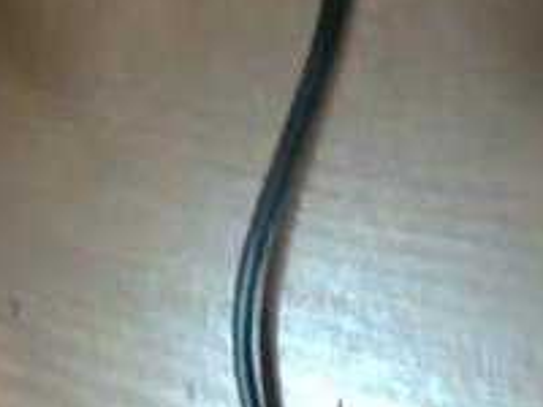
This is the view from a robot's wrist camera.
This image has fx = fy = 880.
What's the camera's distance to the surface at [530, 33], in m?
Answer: Estimated at 0.174 m.
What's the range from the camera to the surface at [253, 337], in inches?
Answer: About 8.1 in from the camera.
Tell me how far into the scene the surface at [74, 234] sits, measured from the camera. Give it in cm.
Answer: It's 21.7 cm away.
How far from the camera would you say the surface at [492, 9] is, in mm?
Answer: Estimated at 176 mm.
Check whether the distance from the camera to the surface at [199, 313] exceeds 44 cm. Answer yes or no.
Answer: No.
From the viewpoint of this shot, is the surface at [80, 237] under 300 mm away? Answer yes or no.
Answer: Yes.
